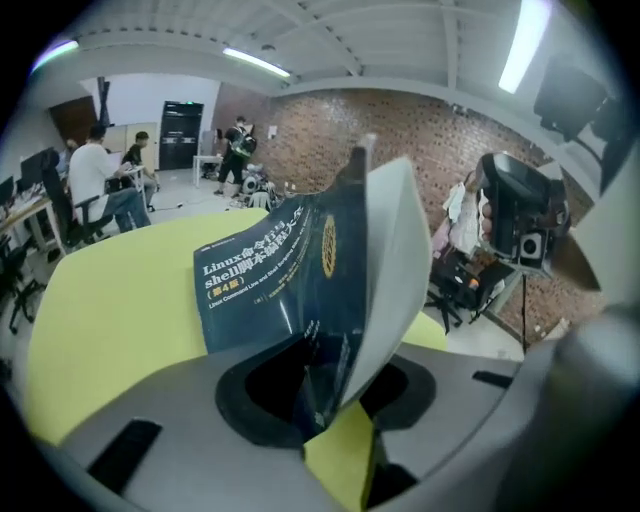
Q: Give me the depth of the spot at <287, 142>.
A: 2.79 meters
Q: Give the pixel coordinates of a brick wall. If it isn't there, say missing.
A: <400, 130>
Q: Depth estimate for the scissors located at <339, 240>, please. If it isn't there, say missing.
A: missing
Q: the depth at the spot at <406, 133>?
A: 1.60 meters
